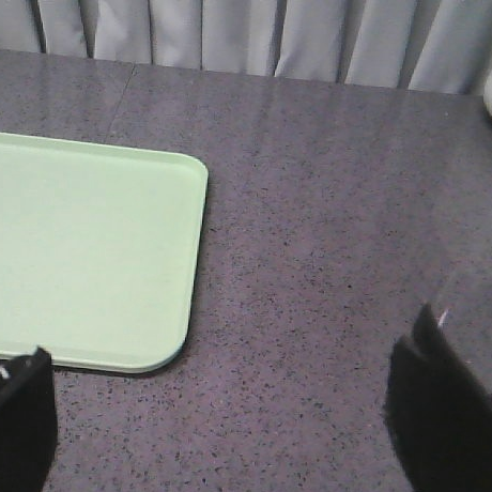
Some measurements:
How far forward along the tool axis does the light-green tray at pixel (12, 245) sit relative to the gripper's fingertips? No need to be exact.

approximately 30 centimetres

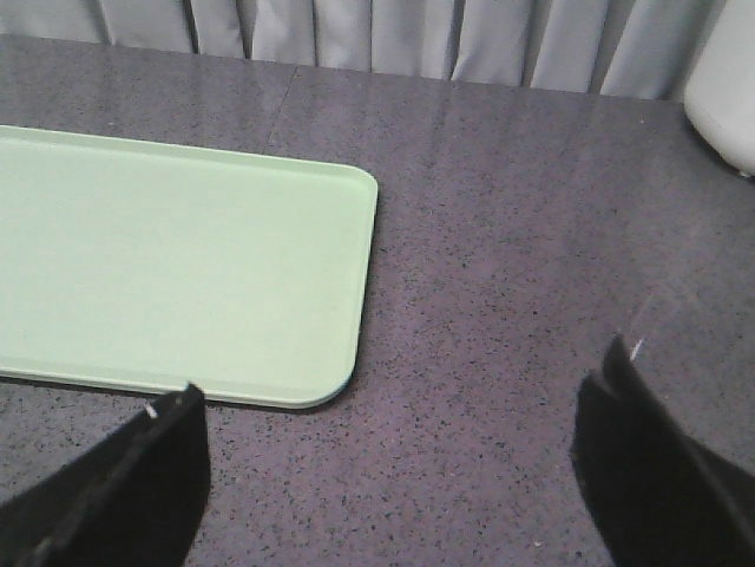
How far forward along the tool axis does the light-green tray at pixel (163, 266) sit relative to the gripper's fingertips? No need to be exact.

approximately 30 centimetres

